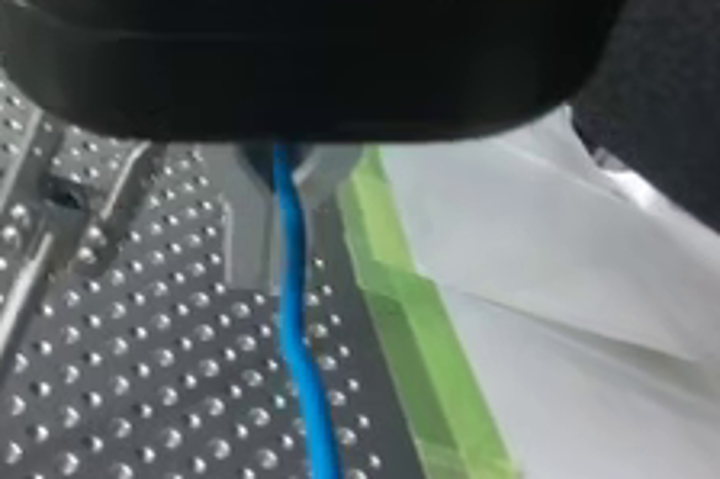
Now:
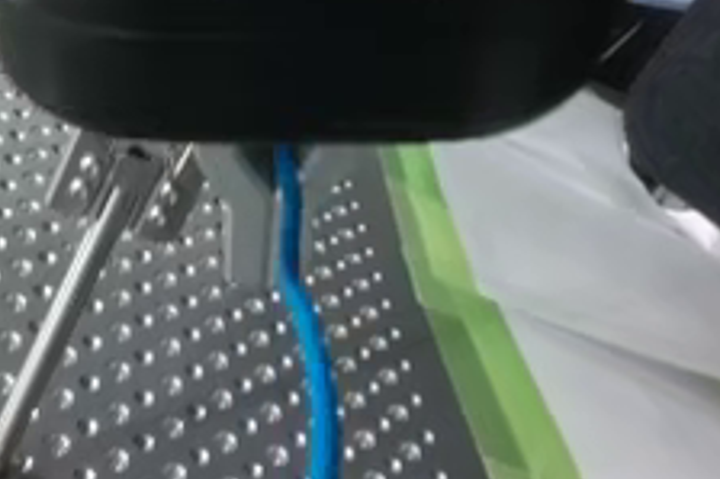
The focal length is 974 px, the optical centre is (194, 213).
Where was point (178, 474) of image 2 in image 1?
[124, 473]
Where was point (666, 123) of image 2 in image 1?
[608, 86]
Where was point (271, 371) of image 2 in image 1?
[214, 364]
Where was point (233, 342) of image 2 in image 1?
[178, 337]
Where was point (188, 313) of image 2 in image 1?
[135, 310]
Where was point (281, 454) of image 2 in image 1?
[222, 447]
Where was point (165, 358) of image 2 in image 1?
[112, 358]
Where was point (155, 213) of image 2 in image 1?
[88, 260]
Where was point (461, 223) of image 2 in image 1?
[403, 201]
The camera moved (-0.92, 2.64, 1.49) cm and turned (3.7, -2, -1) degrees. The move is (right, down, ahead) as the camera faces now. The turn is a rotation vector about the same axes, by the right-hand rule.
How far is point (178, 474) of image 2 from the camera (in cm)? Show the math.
In image 1: (124, 473)
Lens distortion: small
Without the rotation = (124, 473) rotated by (-3.7, 2, 1) degrees = (152, 540)
Parallax in y = 540 - 474 = 66 px
Pixels from centre = 540 - 213 = 327 px
Depth = (focal length · move down - pixels from centre · move ahead) / parallax = (974 · 2.64 - 327 · 1.49) / 66 = (2571.36 - 487.23) / 66 = 2084.13 / 66 = 31.6 cm
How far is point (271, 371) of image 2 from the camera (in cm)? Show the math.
In image 1: (214, 364)
Lens distortion: small
Without the rotation = (214, 364) rotated by (-3.7, 2, 1) degrees = (245, 430)
Parallax in y = 430 - 371 = 59 px
Pixels from centre = 430 - 213 = 217 px
Depth = (focal length · move down - pixels from centre · move ahead) / parallax = (974 · 2.64 - 217 · 1.49) / 59 = (2571.36 - 323.33) / 59 = 2248.03 / 59 = 38.1 cm
